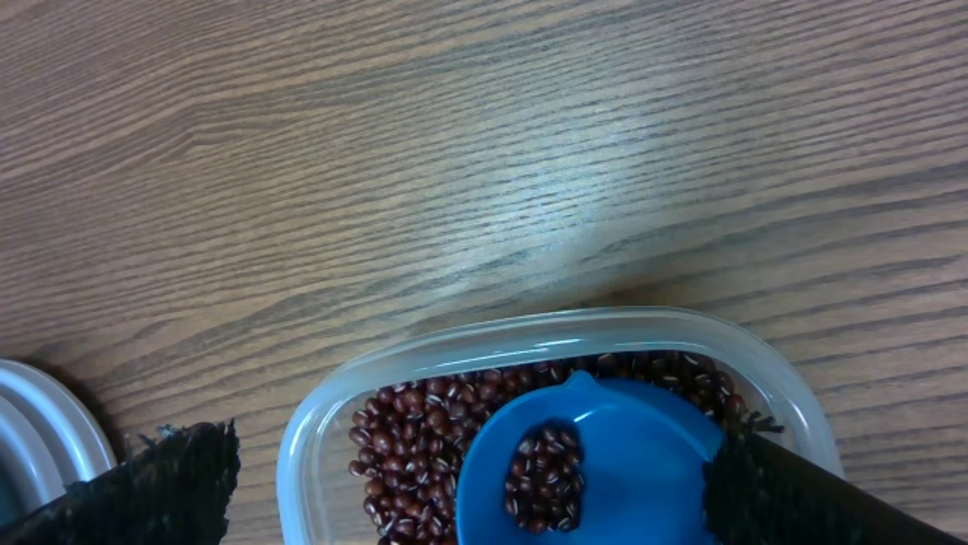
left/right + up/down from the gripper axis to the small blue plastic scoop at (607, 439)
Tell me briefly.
Shift 0.045 metres right and 0.056 metres down.
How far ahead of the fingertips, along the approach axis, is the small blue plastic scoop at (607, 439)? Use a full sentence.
Counting only the direction the gripper points, the small blue plastic scoop at (607, 439) is ahead of the jaw tips by 0.061 metres.
